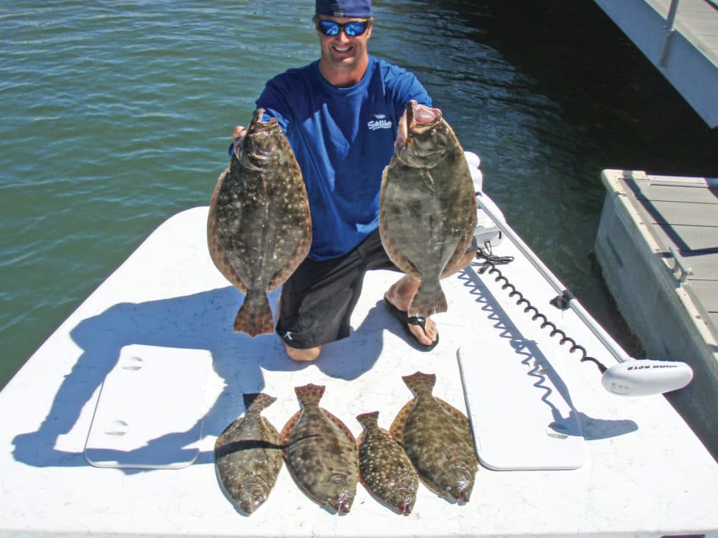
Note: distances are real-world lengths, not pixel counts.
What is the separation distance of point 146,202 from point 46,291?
1.96 meters

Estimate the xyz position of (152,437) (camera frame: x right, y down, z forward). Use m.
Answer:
(-1.27, 1.04, 3.69)

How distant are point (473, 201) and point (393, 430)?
1581 mm

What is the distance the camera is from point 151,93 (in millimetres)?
10391

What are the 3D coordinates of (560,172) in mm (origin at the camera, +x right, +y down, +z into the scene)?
(3340, -1603, 10034)

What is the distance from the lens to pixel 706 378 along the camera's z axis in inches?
206

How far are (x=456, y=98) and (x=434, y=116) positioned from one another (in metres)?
9.68

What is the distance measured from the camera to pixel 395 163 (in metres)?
3.16

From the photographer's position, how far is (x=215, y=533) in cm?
317

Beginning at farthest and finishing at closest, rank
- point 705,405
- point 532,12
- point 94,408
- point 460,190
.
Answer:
point 532,12, point 705,405, point 94,408, point 460,190

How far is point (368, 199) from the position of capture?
4.15m

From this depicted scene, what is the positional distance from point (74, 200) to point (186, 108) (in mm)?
3083

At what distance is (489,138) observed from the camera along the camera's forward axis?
35.8ft

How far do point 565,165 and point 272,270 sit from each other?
8.08m

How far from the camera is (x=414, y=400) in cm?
409

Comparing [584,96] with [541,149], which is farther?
[584,96]

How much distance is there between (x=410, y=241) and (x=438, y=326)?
1565 mm

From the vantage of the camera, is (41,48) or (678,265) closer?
(678,265)

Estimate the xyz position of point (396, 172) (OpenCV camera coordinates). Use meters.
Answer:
(0.20, -0.51, 3.18)

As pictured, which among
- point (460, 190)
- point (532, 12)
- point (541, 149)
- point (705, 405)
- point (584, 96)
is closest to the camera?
point (460, 190)

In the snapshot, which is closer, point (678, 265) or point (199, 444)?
point (199, 444)

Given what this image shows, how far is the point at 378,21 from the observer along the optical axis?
15604 mm

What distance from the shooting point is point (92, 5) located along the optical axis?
542 inches
